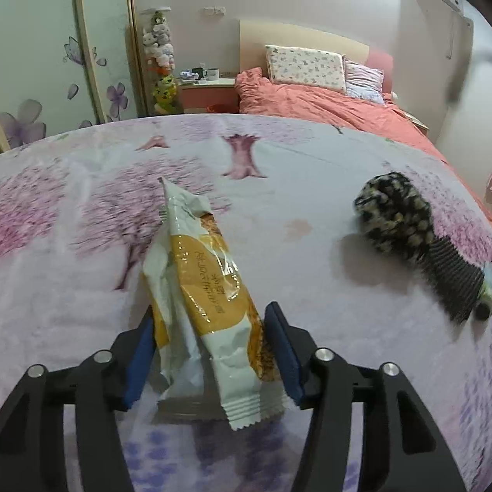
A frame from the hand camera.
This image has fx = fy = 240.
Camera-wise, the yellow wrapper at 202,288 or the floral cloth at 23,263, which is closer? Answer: The yellow wrapper.
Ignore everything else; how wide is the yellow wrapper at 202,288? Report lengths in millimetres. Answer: 45 mm.
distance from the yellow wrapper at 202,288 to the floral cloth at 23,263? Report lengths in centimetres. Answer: 15.8 cm.
